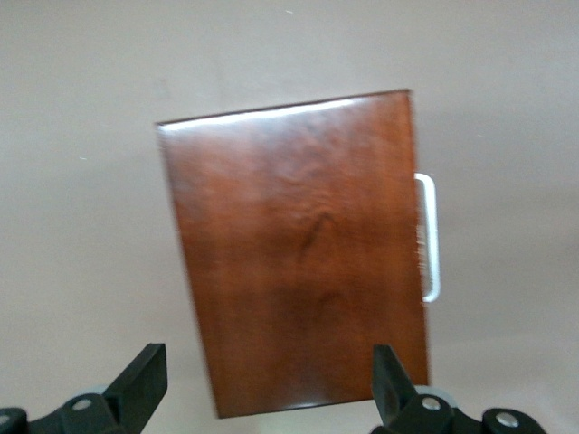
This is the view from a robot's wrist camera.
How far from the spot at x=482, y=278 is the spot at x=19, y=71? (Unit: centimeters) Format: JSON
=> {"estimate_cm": 82.3}
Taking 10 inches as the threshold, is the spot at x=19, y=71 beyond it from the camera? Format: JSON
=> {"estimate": true}
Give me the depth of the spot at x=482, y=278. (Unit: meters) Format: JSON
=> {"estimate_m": 0.605}
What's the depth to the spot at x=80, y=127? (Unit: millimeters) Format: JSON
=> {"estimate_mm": 553}
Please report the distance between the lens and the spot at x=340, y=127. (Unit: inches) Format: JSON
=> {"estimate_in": 13.9}
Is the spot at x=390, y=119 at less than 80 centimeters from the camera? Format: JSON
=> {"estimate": true}
